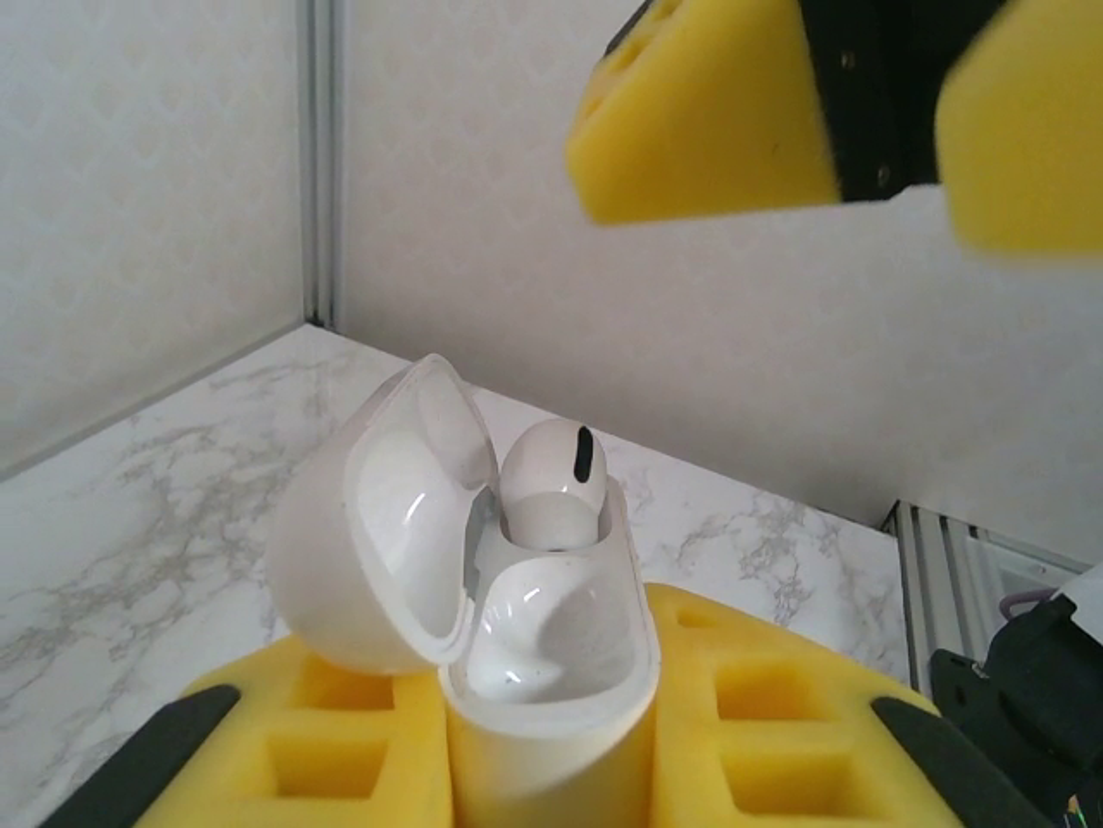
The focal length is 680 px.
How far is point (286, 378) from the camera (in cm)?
72.4
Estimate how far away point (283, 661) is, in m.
0.07
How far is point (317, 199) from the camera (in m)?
0.80
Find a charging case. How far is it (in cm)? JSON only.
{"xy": [397, 570], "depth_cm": 6.5}
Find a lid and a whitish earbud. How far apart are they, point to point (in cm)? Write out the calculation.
Lid: pixel (366, 551), depth ≈ 5.8 cm
Whitish earbud: pixel (554, 470), depth ≈ 9.2 cm
Gap in the image plane ≈ 1.7 cm
Depth gap = 9.2 − 5.8 = 3.4 cm
Distance = √(gap in the image plane² + depth gap²) = √(1.7² + 3.4²) = 3.8 cm
